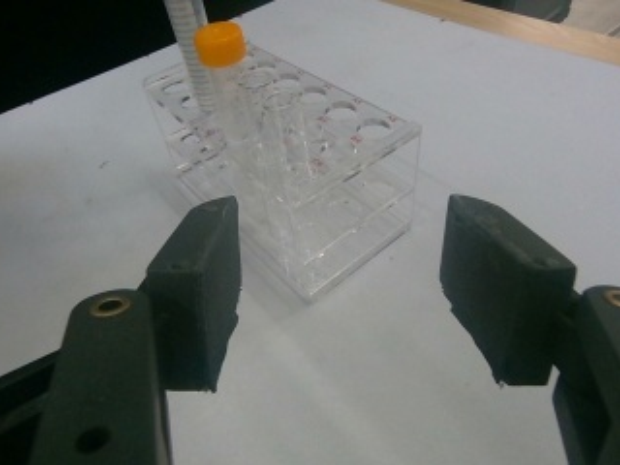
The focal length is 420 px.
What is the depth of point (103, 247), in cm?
26.6
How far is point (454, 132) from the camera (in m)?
0.312
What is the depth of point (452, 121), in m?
0.322
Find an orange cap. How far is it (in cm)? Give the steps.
Position in the image: (219, 37)
Opposite edges: (198, 50), (243, 38)
Span in pixels = sqrt((243 - 198)^2 + (50 - 38)^2) = 47 px
Physical span ≈ 1.9 cm
Distance = focal length * physical span / span in pixels = 420 * 1.9 / 47 = 17.0 cm
